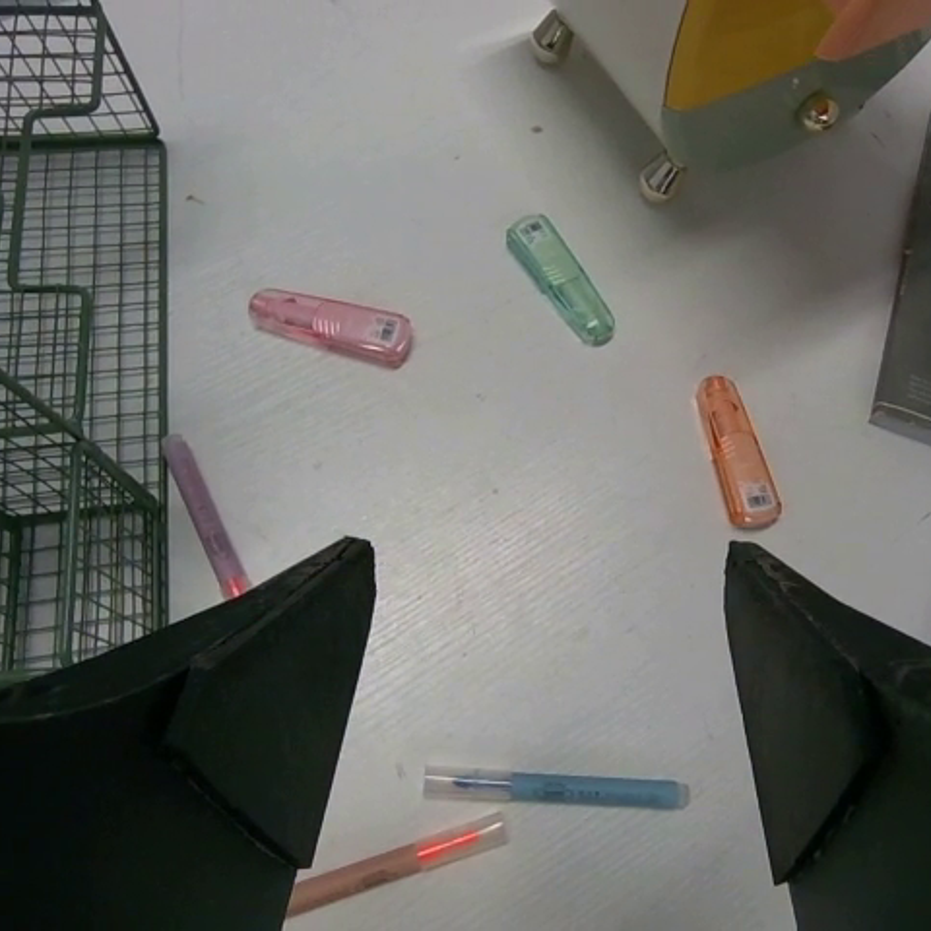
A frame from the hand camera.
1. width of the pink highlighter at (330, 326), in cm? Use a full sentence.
The breadth of the pink highlighter at (330, 326) is about 2.8 cm.
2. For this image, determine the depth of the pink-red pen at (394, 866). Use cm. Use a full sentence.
The depth of the pink-red pen at (394, 866) is 32.0 cm.
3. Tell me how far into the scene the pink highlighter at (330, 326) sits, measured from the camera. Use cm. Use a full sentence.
The pink highlighter at (330, 326) lies at roughly 39.6 cm from the camera.
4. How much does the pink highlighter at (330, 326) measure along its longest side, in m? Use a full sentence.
Physically, the pink highlighter at (330, 326) is about 0.088 m in length.
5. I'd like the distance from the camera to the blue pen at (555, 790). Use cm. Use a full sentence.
The camera is separated from the blue pen at (555, 790) by 33.7 cm.
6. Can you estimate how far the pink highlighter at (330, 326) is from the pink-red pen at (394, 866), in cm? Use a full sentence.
The actual distance between the pink-red pen at (394, 866) and the pink highlighter at (330, 326) is close to 25.9 cm.
